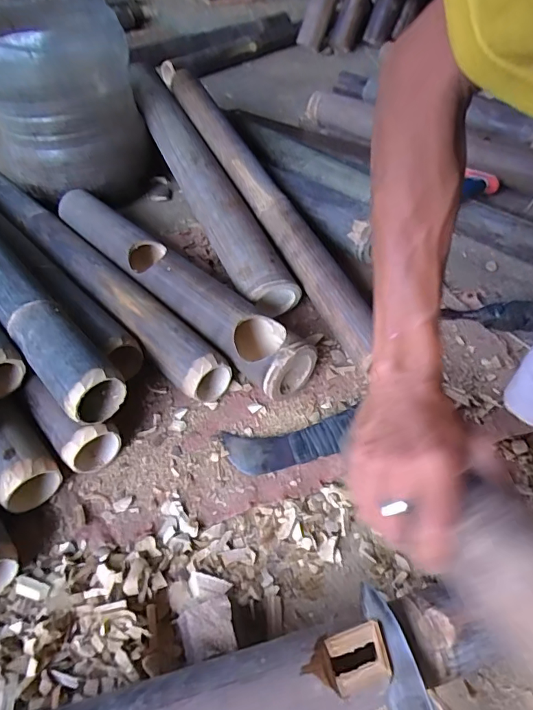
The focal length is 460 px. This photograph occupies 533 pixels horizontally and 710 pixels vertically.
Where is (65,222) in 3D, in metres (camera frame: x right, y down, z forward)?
(-0.318, -0.210, 0.699)

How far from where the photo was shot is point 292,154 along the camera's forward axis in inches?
30.10

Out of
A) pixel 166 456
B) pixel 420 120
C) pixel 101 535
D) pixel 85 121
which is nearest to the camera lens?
pixel 420 120

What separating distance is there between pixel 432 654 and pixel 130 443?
32.3 cm

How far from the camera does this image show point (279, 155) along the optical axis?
784mm

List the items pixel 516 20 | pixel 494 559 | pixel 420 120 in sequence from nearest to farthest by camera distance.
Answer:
pixel 516 20 < pixel 494 559 < pixel 420 120

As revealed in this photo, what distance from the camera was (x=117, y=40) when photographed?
0.696 metres

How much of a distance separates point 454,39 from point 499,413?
380 mm

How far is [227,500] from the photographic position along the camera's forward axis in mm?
459

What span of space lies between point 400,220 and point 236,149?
17.34 inches

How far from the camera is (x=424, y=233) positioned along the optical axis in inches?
12.92

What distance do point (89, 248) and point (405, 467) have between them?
1.744 feet

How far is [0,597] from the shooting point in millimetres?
395

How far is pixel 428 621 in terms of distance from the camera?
344 millimetres

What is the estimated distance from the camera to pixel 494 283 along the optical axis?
2.157 ft

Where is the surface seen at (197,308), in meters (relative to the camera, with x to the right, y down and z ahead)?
(-0.082, -0.056, 0.535)

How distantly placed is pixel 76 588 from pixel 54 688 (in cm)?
7.1

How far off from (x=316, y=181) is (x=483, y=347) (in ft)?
1.162

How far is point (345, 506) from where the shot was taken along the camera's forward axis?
461mm

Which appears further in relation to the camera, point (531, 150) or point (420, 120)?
point (531, 150)

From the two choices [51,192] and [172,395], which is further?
[51,192]

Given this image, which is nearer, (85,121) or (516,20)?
(516,20)

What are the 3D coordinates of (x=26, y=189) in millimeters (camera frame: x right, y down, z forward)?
(-421, -291, 767)
